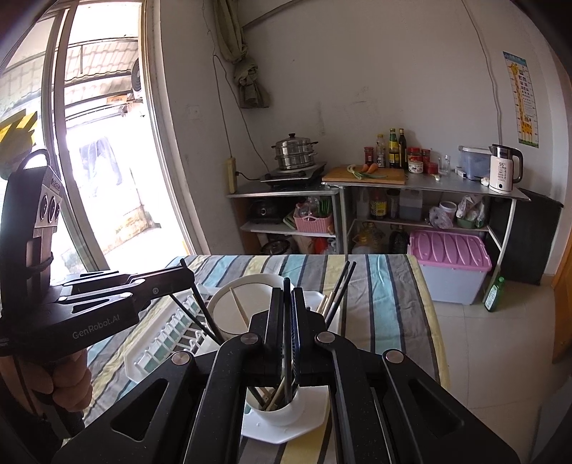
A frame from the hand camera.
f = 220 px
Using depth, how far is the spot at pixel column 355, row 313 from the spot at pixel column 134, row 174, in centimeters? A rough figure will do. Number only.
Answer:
279
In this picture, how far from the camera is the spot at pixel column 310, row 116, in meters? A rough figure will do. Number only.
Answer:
1.20
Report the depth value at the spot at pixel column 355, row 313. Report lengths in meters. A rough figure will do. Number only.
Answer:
0.34
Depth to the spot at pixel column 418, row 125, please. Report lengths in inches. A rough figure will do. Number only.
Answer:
38
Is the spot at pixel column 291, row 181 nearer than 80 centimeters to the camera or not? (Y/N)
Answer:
N
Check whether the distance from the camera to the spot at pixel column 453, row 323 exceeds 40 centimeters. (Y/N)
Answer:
Y
